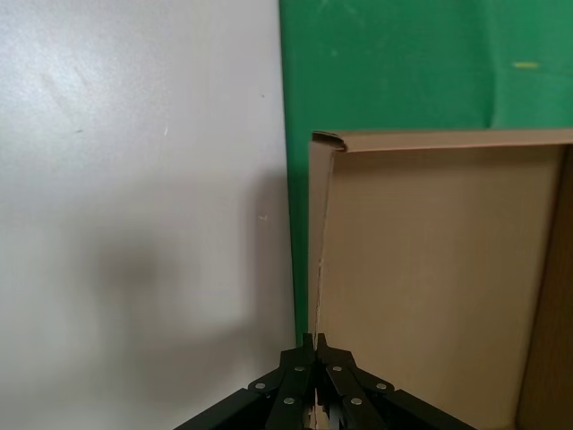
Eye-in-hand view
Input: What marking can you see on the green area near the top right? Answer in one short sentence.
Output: There is a small yellowish streak on it.
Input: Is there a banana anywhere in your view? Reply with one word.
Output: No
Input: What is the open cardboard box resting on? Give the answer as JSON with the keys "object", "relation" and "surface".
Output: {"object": "cardboard box", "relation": "on", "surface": "green surface"}
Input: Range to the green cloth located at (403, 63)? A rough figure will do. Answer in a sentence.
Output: Looking through the camera, the green cloth located at (403, 63) is about 13 inches away.
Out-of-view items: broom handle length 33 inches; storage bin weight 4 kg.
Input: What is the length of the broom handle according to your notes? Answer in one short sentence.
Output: The broom handle is 33 inches long.
